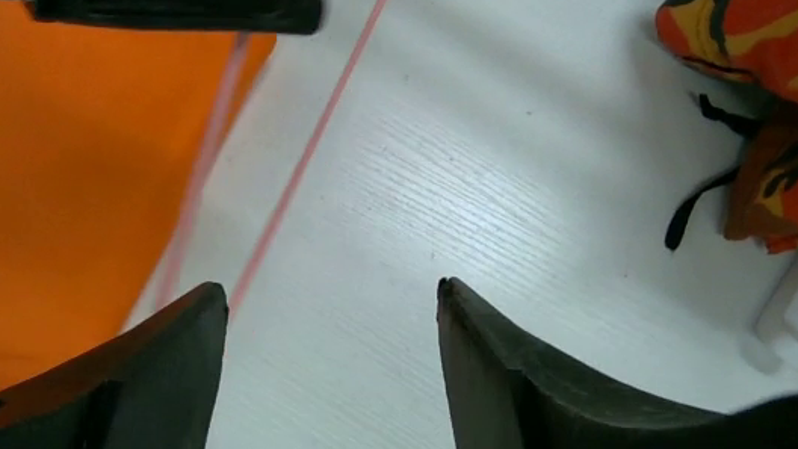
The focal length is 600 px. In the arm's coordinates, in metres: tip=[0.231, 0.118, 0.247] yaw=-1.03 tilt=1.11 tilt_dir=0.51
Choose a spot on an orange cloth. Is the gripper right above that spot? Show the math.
Orange cloth: at (35, 145)
Spot straight below the gripper: (321, 330)
Error right in the image ≈ -0.175 m
Error up in the image ≈ 0.110 m
Image right, in the arm's axes = (cos(yaw), sin(yaw)) = (cos(-1.03), sin(-1.03)) = (0.515, -0.857)
Image up, in the arm's axes = (-sin(yaw), cos(yaw)) = (0.857, 0.515)
Move = error right · image right + error up · image up = -0.175 · (0.515, -0.857) + 0.110 · (0.857, 0.515) = (0.004, 0.207) m
Goal = tip + move = (0.231, 0.118) + (0.004, 0.207) = (0.235, 0.325) m
Length of the move = √(0.004² + 0.207²) = 0.207 m
Lined up (within 0.02 m)? 0.207 ≥ 0.02, so no
